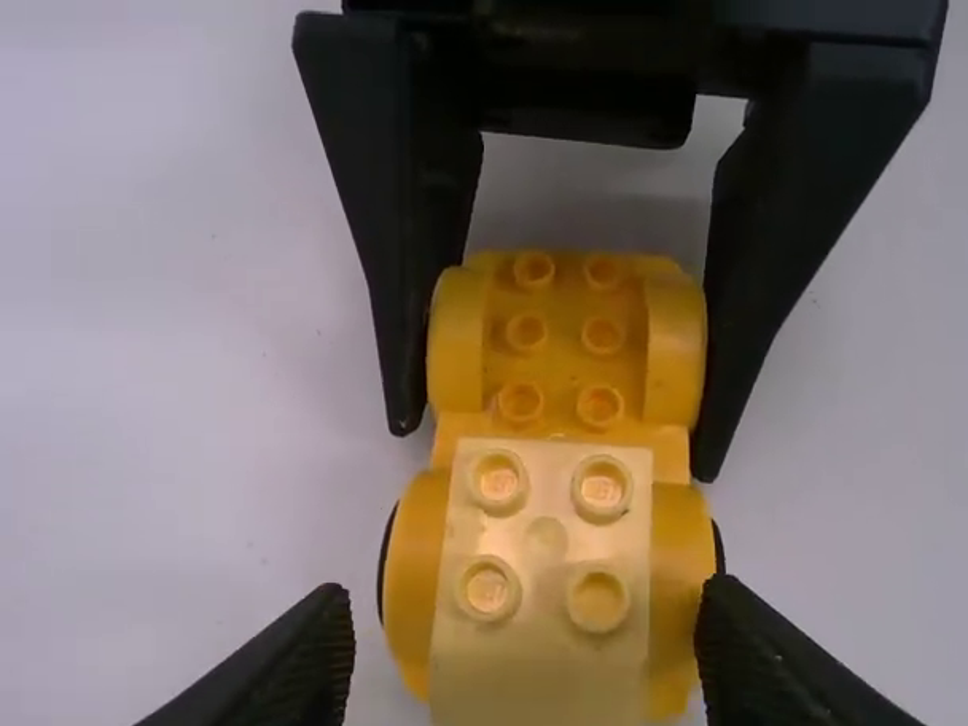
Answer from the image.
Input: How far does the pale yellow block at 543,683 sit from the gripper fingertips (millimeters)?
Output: 10
